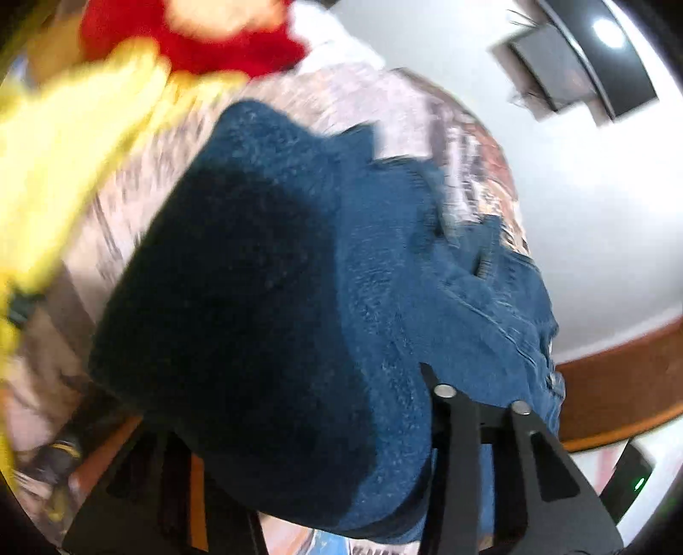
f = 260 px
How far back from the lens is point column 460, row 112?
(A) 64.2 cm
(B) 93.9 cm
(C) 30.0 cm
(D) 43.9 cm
D
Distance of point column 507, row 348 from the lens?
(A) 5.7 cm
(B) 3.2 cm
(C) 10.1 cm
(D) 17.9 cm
D
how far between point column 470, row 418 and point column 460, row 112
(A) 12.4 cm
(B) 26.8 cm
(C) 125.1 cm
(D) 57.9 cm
D
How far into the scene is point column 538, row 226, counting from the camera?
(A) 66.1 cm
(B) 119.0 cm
B
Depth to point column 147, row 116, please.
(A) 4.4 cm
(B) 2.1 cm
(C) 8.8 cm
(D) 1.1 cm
C
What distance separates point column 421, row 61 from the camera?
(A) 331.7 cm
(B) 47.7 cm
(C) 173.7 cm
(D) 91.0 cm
D
